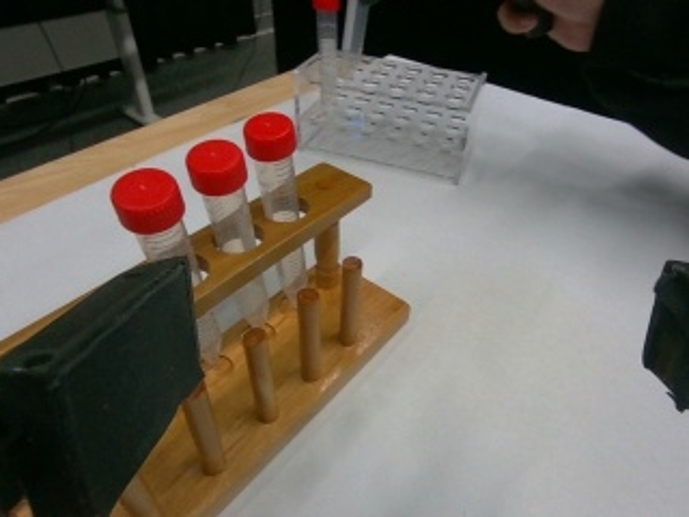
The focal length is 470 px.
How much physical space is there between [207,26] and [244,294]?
2.51 meters

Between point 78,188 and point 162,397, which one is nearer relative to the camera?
point 162,397

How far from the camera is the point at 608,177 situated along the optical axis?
1.379ft

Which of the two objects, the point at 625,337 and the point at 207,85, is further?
the point at 207,85

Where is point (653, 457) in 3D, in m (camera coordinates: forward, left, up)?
(0.219, -0.153, -0.099)

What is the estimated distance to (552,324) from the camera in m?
0.29

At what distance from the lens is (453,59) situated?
1.19m

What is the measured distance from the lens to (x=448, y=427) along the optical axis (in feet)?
0.77

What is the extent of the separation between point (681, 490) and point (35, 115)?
219.2 centimetres

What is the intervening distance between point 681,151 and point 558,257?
5.06 inches

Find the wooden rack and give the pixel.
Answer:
[276, 324]

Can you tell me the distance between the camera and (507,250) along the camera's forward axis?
1.115ft

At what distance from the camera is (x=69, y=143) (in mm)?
1681

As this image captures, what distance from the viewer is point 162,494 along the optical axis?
0.20 m

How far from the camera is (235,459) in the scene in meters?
0.21

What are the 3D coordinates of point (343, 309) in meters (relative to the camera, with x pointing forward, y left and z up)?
(0.237, 0.000, -0.026)

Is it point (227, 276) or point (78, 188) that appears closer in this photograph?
point (227, 276)

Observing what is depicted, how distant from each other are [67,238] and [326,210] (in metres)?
0.22
